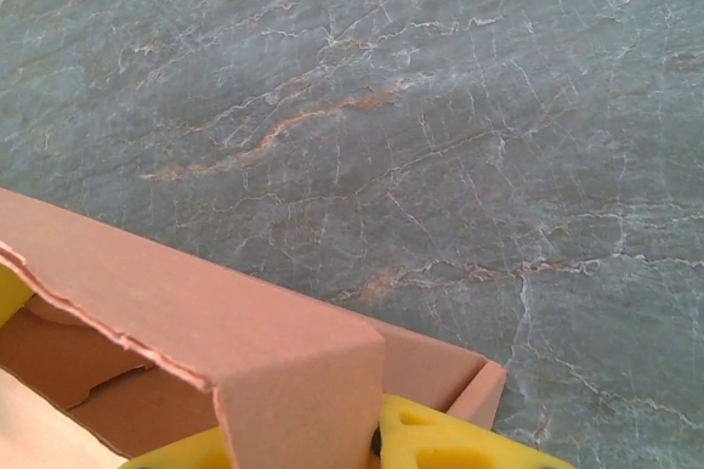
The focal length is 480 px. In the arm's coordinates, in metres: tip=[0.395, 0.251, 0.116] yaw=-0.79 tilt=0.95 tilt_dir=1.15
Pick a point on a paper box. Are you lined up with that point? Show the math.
Paper box: at (189, 355)
Going straight down, the gripper lands at: (346, 417)
Gap right in the picture ≈ 0.006 m, ignoring height (the point only appears left of the landing spot because of the viewpoint)
Gap up in the picture ≈ 0.004 m
Picture right, in the arm's axes = (cos(yaw), sin(yaw)) = (cos(-0.79), sin(-0.79)) = (0.704, -0.710)
Picture up, in the arm's axes = (-sin(yaw), cos(yaw)) = (0.710, 0.704)
Move = gap right * picture right + gap up * picture up = 0.006 * (0.704, -0.710) + 0.004 * (0.710, 0.704) = (0.007, -0.001) m
New position = tip + move = (0.395, 0.251) + (0.007, -0.001) = (0.402, 0.250) m
Length of the move = sqrt(0.007^2 + (-0.001)^2) = 0.007 m
Lined up (within 0.02 m)? 0.007 < 0.02, so yes
